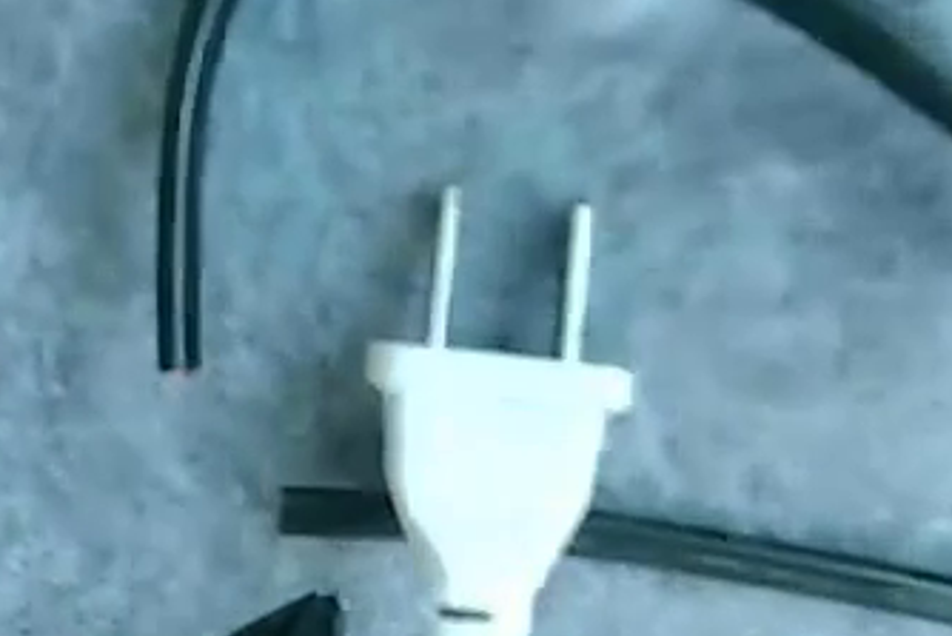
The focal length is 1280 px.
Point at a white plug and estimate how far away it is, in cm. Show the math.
Location: (494, 434)
Edge pixels: (392, 493), (598, 461)
Span in the image = √((598 - 392)² + (493 - 461)²) = 208 px
Real span ≈ 1.9 cm
Depth = focal length × real span / span in the image = 1280 × 1.9 / 208 = 11.7 cm
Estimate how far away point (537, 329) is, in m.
0.129
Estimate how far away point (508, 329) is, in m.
0.129
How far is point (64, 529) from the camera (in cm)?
13.1
